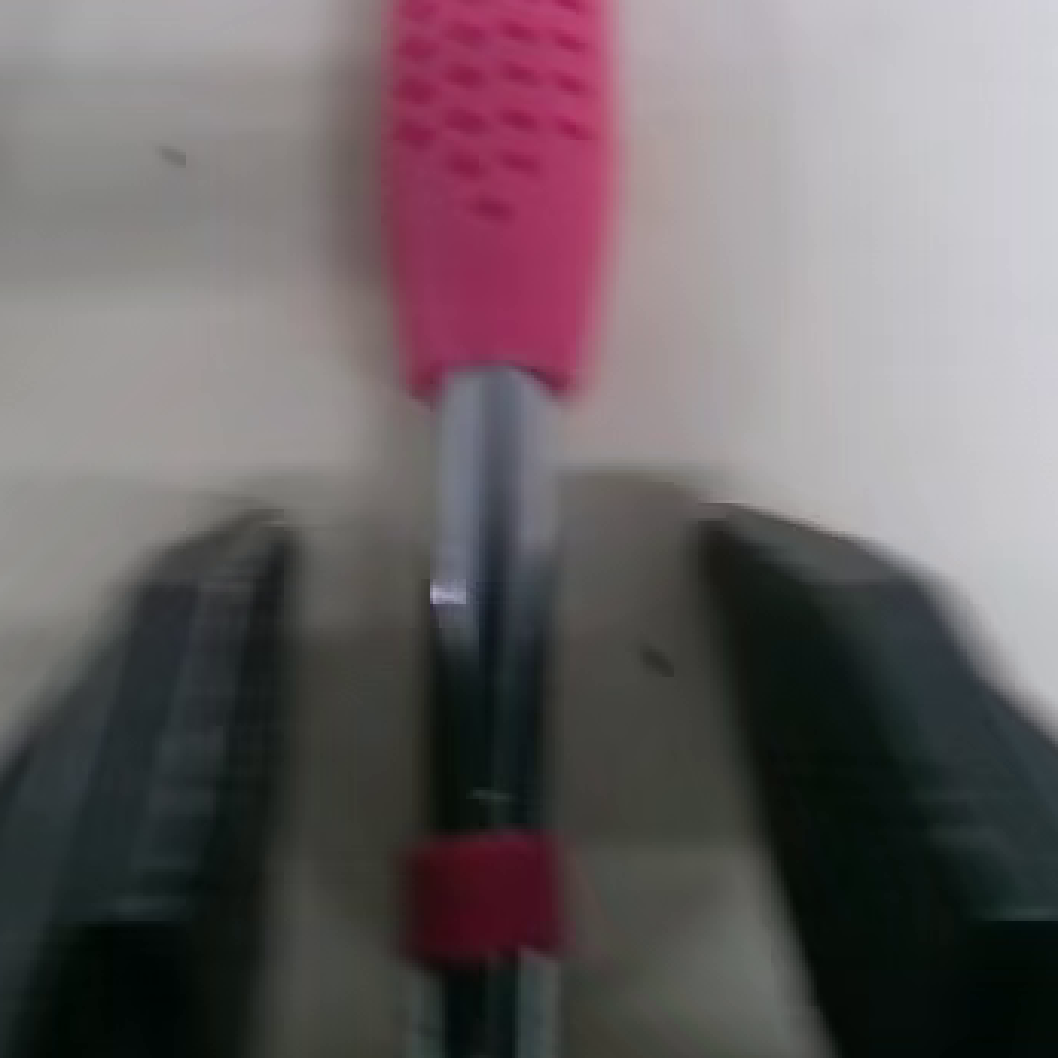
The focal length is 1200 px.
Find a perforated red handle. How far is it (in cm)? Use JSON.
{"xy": [498, 102], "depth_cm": 10.3}
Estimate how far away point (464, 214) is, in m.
0.103
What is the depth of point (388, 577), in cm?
10.4
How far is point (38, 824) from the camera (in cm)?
6.1
